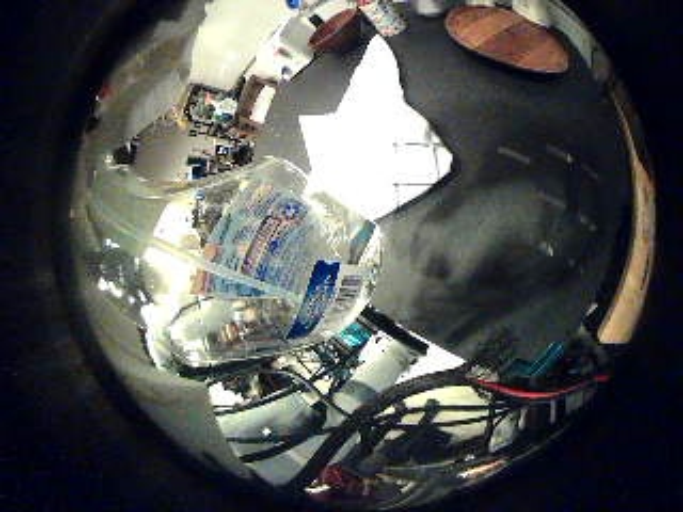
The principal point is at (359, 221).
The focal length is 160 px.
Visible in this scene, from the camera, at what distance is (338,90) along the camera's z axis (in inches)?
13.48

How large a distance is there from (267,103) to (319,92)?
0.88 metres

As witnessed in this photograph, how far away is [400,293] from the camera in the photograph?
0.819 feet

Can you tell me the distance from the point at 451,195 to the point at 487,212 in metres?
0.06

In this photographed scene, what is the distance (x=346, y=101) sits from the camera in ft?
0.99

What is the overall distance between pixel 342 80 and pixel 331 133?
0.18 m

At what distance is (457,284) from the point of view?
202 mm

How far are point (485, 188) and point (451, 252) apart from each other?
0.335 ft

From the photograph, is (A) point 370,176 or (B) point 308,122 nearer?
(A) point 370,176

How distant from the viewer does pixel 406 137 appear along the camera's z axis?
199 mm

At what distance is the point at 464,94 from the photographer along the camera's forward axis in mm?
194

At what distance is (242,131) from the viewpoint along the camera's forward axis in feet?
3.37

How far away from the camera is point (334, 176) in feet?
0.99

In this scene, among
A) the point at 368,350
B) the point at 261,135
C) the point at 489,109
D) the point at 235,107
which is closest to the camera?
the point at 489,109

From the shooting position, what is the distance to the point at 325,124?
1.125 ft

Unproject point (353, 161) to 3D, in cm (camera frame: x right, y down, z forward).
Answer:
(-2.0, -9.3, 26.3)

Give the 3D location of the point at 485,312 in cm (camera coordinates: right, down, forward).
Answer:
(17.5, 14.0, 17.4)

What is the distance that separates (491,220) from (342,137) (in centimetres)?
29.0

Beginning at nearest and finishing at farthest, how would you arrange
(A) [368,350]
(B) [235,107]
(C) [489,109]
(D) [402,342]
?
(C) [489,109] → (D) [402,342] → (A) [368,350] → (B) [235,107]

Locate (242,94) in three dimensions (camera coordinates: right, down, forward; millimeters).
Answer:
(-936, -925, 821)

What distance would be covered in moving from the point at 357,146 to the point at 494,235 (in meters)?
0.25

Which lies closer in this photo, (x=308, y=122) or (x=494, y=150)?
(x=494, y=150)

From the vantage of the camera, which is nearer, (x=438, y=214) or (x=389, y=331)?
(x=438, y=214)
